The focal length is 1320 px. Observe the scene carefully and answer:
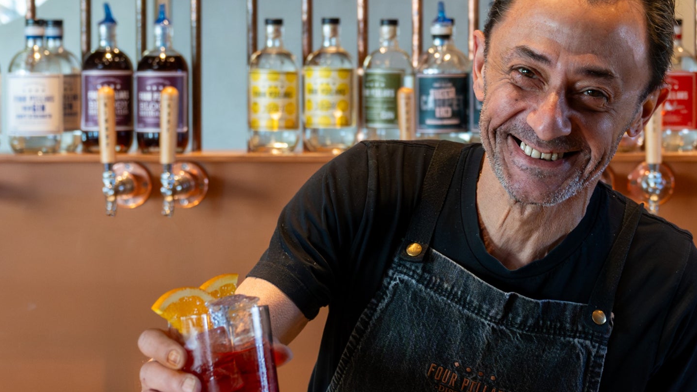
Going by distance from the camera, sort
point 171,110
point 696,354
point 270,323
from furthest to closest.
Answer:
point 171,110 > point 696,354 > point 270,323

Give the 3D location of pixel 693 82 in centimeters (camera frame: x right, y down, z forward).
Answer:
(66, -22, 250)

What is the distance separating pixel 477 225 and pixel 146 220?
1251mm

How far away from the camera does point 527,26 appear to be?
139 cm

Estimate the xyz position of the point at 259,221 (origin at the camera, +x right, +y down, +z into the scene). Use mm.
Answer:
(-172, 50, 2654)

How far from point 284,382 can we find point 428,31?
1.30 meters

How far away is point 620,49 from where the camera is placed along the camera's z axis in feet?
4.53

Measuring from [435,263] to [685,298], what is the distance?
30 centimetres

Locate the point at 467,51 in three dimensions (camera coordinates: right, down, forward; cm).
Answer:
(29, -35, 318)

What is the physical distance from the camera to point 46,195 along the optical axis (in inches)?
107

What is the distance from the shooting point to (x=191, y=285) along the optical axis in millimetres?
2737

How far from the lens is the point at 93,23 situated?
156 inches

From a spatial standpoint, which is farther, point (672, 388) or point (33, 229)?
point (33, 229)

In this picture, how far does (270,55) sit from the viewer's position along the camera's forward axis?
2.61 metres

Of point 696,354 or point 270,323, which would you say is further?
point 696,354

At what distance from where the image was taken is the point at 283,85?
259 centimetres

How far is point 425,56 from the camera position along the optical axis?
258cm

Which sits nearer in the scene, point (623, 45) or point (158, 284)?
point (623, 45)

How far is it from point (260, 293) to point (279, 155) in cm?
109

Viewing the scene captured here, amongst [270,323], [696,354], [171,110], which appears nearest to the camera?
[270,323]

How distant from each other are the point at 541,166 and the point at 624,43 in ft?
0.52

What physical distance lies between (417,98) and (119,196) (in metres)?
0.59

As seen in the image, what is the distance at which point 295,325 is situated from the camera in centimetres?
157
